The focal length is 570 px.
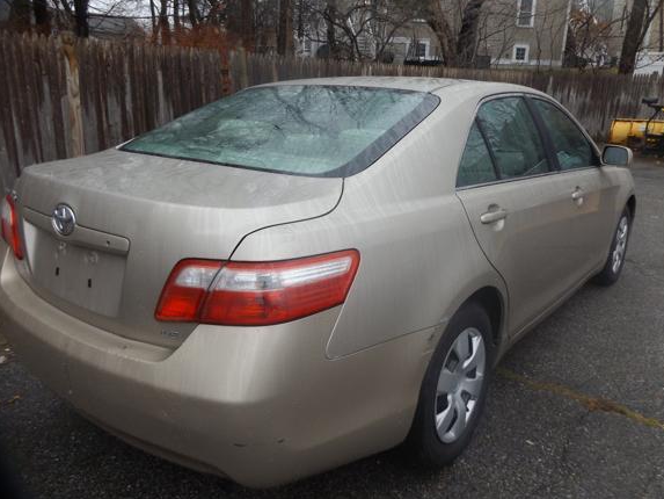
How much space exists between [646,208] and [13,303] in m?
8.36

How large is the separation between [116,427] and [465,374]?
139cm

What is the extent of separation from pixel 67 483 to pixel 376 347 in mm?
1396

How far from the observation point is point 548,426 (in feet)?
9.11

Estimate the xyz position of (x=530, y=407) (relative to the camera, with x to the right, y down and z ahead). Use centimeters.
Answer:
(102, 81, 294)

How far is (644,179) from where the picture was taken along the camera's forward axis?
1083cm

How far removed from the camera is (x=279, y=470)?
67.3 inches

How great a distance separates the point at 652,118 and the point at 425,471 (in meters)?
14.1

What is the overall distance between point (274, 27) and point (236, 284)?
16.3 m

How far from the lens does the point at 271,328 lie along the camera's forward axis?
5.27 ft

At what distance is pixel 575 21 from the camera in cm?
1972

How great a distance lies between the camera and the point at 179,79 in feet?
20.3

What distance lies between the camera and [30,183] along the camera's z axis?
7.02ft

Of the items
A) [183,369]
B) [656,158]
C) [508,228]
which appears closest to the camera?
[183,369]

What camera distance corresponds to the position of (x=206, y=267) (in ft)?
5.40

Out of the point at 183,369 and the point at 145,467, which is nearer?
the point at 183,369

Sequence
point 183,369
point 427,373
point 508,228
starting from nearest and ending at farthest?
point 183,369 → point 427,373 → point 508,228

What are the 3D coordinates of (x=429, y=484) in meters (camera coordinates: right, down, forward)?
(0.40, 0.96, 2.33)

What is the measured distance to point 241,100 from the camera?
2.98 meters

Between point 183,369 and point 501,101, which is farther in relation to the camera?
point 501,101

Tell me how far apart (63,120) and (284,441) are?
4.62 meters

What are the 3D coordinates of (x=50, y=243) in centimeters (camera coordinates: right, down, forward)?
(-100, -2, 203)

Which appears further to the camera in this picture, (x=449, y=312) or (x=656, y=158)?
(x=656, y=158)
